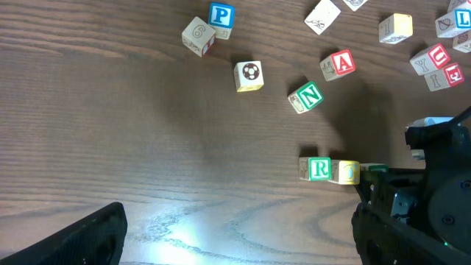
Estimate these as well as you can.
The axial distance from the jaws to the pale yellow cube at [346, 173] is 183 mm.
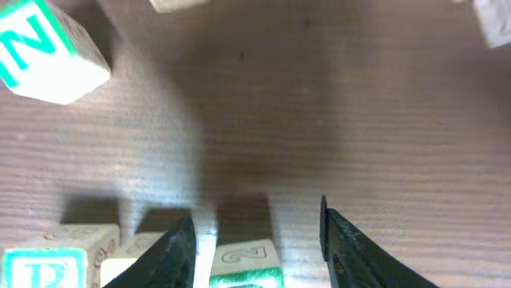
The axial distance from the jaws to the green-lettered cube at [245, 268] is 6 mm.
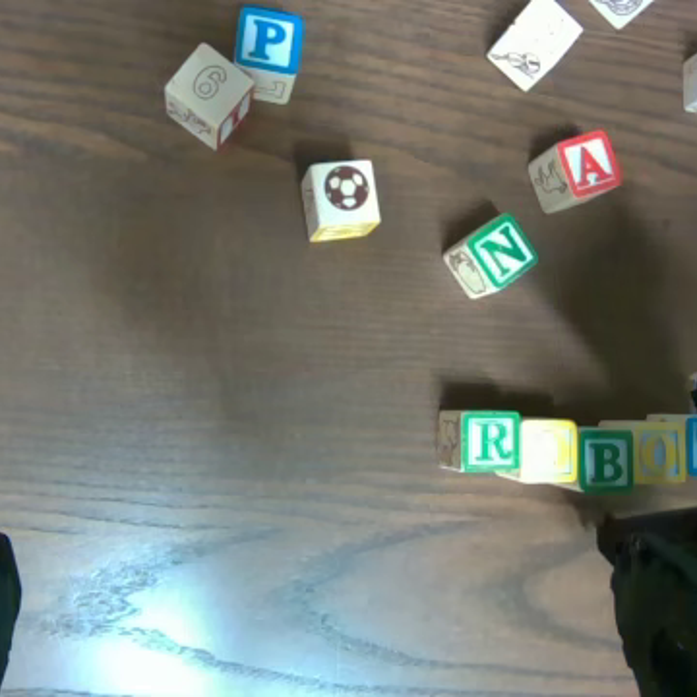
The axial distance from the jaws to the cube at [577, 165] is 254 mm.
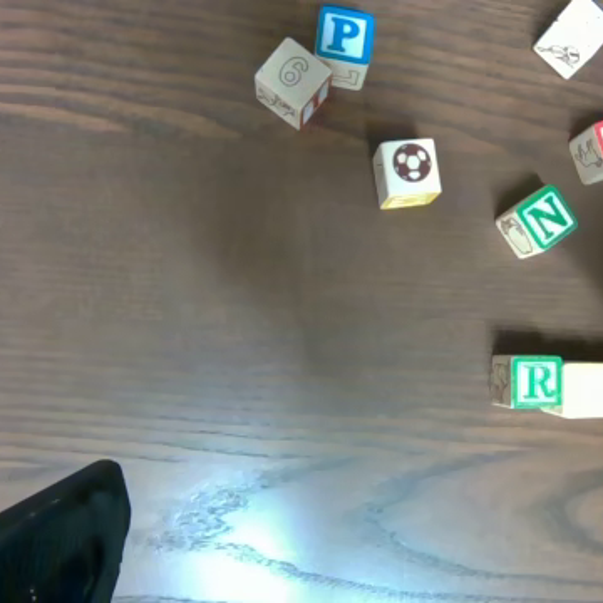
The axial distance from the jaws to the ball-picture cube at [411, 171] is 225 mm.
